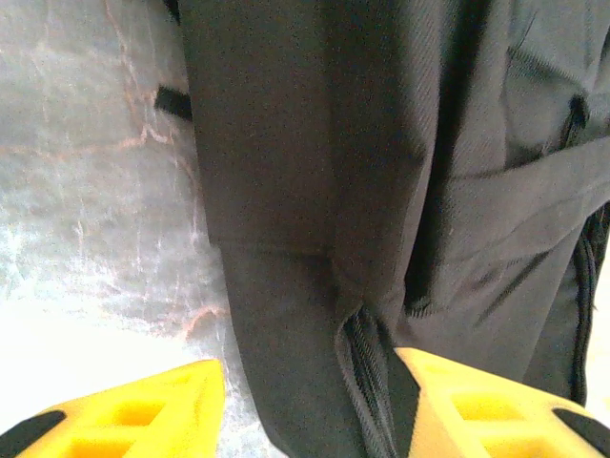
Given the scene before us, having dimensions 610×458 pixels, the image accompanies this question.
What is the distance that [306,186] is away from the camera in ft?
0.436

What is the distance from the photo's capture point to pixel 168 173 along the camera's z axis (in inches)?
6.88

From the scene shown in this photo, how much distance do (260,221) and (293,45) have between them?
0.208 ft

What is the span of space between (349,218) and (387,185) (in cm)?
1.9

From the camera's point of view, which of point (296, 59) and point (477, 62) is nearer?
point (477, 62)

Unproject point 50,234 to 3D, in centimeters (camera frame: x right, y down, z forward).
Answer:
(-10.1, 0.2, 14.9)

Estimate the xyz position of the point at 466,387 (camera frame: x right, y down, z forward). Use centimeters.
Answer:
(3.2, 3.0, 7.1)

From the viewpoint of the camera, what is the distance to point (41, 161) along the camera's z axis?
143 mm

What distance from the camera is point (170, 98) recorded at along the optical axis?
0.169 m

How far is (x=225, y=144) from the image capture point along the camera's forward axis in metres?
0.142

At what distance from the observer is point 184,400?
68 mm

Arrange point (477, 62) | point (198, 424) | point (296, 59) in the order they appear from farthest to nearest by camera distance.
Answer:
1. point (296, 59)
2. point (477, 62)
3. point (198, 424)

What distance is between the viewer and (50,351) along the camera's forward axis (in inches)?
6.16

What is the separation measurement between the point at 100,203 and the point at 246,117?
0.077 meters

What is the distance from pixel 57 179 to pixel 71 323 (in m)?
0.061

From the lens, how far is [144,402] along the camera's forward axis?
67 mm

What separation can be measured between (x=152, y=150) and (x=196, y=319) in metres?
0.088

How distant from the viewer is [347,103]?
111 mm

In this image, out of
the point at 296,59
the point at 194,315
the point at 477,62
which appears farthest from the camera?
the point at 194,315

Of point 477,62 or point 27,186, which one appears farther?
point 27,186

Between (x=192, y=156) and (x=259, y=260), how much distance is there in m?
0.065

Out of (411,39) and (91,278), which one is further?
(91,278)

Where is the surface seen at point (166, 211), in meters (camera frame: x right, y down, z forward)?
(-0.063, -0.009, 0.177)
